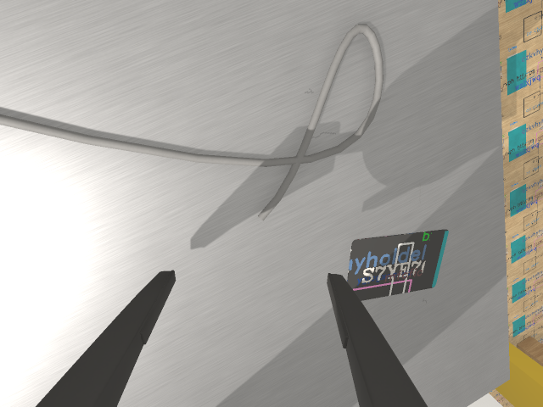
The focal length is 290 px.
what's the real distance the surface at (x=508, y=278) to the card at (x=395, y=264)
Answer:
Somewhere around 174.0 cm.
How far away from the viewer does the card at (x=395, y=264) sit?
Answer:
Roughly 22.1 cm.
The surface at (x=187, y=388): more than 10 cm from the lens or not? Reply YES or NO.
Answer:
YES.
I'm trying to tell which is farther from the camera, the surface at (x=56, y=92) or the surface at (x=508, y=278).
Answer:
The surface at (x=508, y=278), I'd say.
What's the range from the camera to the surface at (x=502, y=30)?
Answer:
I'd say 101.0 cm.
distance from camera to the surface at (x=425, y=172)?
Answer:
Its depth is about 20.1 cm.
